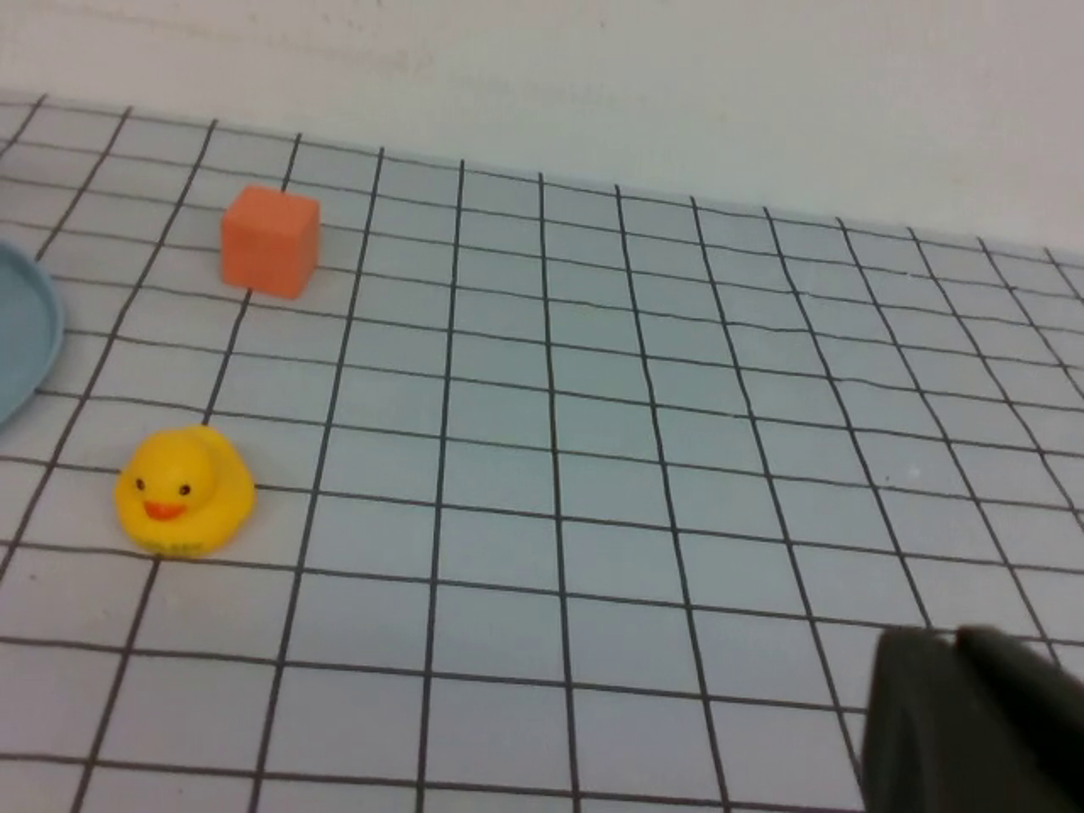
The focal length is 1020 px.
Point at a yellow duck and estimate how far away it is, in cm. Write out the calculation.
Location: (187, 490)
Edges: (136, 541), (230, 446)
Apparent size = √((230 − 136)² + (541 − 446)²) = 134 px
Actual size ≈ 4.6 cm
Depth = focal length × actual size / apparent size = 1020 × 4.6 / 134 = 35.0 cm
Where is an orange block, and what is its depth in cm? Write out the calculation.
Location: (268, 227)
Edges: (256, 290), (281, 192)
Apparent size = √((281 − 256)² + (290 − 192)²) = 101 px
Actual size ≈ 5.0 cm
Depth = focal length × actual size / apparent size = 1020 × 5.0 / 101 = 50.5 cm
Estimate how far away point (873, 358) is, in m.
0.556
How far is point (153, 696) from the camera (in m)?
0.324
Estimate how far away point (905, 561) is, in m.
0.437
